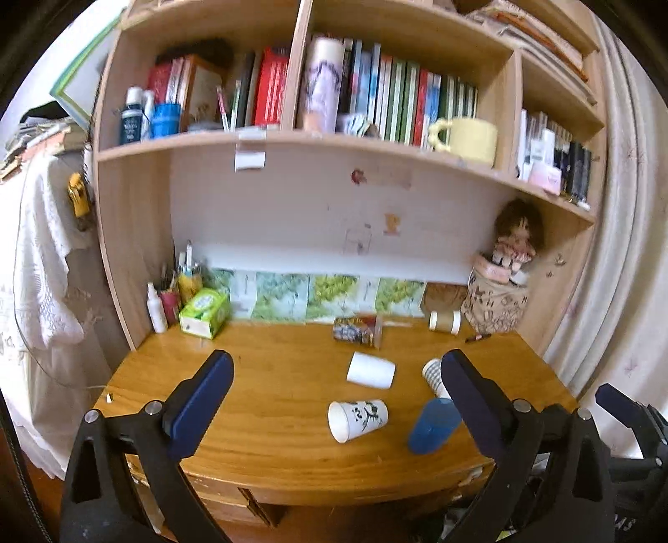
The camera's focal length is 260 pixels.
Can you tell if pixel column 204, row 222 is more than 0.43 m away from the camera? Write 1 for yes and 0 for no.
1
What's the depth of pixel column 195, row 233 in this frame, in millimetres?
About 653 mm.
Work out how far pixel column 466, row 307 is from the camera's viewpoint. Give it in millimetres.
About 768 mm.
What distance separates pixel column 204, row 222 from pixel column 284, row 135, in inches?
About 17.5 in.
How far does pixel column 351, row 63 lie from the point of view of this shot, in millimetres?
About 364 mm.
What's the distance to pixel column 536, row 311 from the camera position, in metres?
About 0.628 m.
